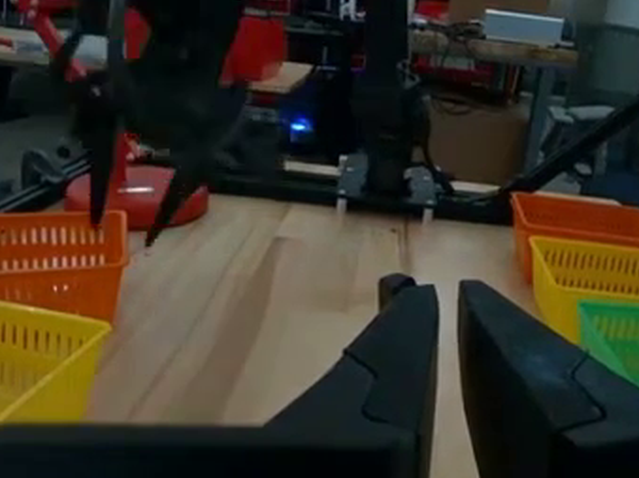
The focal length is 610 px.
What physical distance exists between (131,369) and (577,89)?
3.266 meters

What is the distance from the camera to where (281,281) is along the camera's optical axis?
0.575 m

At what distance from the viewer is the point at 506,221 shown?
76.1 cm

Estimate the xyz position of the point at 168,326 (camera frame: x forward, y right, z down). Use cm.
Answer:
(48.8, -11.3, 6.6)

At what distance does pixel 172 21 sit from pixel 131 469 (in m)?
0.398

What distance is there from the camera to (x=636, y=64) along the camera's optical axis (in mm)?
2982

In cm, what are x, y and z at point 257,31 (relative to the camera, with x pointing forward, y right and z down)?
(225.8, -22.3, -76.9)

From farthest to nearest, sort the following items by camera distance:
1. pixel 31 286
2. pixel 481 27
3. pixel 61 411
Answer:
pixel 481 27 > pixel 31 286 > pixel 61 411

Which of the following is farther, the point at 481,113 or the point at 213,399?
the point at 481,113

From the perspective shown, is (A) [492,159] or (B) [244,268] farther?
(A) [492,159]

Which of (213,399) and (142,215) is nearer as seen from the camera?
(213,399)

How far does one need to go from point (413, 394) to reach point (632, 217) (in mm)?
653

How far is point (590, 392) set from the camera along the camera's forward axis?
0.211 ft

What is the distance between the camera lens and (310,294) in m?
0.555

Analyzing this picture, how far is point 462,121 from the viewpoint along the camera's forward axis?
2.576 m

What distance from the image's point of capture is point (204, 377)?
43.2 cm

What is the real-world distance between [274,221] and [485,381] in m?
0.640

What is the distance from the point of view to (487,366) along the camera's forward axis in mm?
83

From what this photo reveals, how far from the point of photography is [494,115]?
2547 mm

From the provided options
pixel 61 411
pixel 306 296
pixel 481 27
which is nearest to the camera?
pixel 61 411

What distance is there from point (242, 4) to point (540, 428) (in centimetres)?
41.1

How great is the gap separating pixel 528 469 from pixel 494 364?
0.048ft

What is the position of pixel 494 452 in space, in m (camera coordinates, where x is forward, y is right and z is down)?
(0.081, 0.024, 0.029)
